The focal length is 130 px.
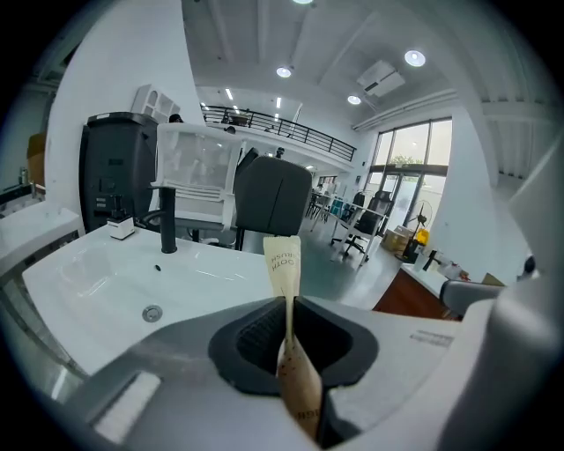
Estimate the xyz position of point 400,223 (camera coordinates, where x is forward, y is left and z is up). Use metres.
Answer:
(3.222, -3.458, 0.185)

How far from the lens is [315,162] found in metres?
5.60

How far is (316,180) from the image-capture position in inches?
262.54

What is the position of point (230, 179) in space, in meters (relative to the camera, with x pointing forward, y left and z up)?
(0.677, 0.295, 0.277)

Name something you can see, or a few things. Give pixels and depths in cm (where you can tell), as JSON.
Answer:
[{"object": "white sink counter", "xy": [80, 265]}, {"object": "tan paper toothbrush packet", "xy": [285, 265]}, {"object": "black faucet", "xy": [167, 231], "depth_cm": 27.9}]

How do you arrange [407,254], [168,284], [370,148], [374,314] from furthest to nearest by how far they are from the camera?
1. [370,148]
2. [407,254]
3. [168,284]
4. [374,314]

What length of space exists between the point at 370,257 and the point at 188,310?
247.0 centimetres

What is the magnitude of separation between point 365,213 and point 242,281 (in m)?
2.10

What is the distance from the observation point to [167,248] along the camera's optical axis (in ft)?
0.95

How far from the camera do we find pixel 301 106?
4292mm

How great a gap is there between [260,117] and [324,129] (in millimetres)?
2754

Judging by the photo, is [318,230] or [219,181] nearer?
[219,181]

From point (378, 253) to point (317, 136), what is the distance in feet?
16.77

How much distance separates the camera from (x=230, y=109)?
172.84 inches

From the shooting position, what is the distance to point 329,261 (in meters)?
1.58

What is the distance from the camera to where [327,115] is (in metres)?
4.47

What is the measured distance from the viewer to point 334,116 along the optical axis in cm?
445.2
